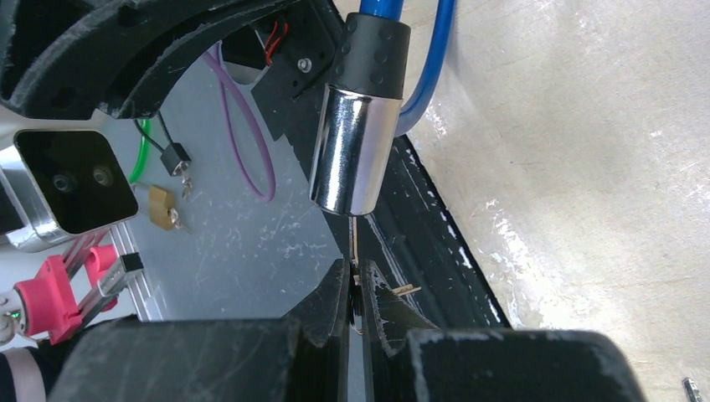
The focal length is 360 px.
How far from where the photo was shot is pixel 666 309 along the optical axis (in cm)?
22.2

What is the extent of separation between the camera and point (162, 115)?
50.0 centimetres

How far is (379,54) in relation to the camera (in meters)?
0.102

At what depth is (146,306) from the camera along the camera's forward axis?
23.87 inches

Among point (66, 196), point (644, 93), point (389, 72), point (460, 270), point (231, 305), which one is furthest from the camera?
point (231, 305)

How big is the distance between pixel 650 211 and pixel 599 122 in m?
0.062

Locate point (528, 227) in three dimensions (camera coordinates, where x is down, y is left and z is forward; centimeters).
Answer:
(1.5, -12.0, 26.1)

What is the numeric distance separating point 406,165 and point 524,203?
9.7 cm

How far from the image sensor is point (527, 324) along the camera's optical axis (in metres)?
0.270

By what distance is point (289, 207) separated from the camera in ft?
1.266

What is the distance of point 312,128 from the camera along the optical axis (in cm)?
35.4

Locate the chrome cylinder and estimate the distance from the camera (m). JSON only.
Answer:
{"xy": [352, 151], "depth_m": 0.111}

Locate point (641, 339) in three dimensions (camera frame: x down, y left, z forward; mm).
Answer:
(86, -180, 231)

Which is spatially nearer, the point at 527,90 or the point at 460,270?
the point at 527,90

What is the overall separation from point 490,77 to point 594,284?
0.526 ft

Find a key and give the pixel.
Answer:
[352,243]

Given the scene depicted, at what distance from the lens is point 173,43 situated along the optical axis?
0.389 feet

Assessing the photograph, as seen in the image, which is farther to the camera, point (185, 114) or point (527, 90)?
point (185, 114)

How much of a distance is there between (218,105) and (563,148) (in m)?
0.369
